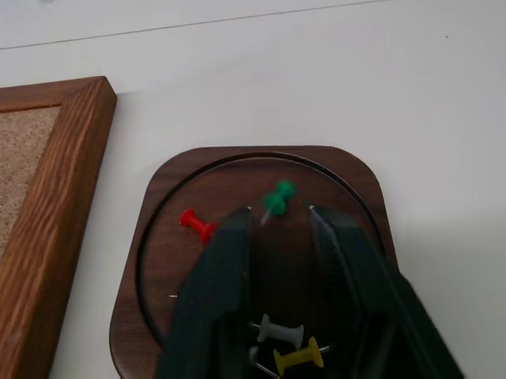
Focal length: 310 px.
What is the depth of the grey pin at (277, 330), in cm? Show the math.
Physical size: about 1.3 cm
Edges: (259, 327), (302, 336)
Size in pixels = sqrt((302 - 259)^2 + (336 - 327)^2) = 44 px
Depth = focal length * physical size / size in pixels = 310 * 1.3 / 44 = 9.2 cm
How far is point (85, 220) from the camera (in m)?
0.129
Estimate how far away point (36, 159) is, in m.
0.142
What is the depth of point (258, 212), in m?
0.116
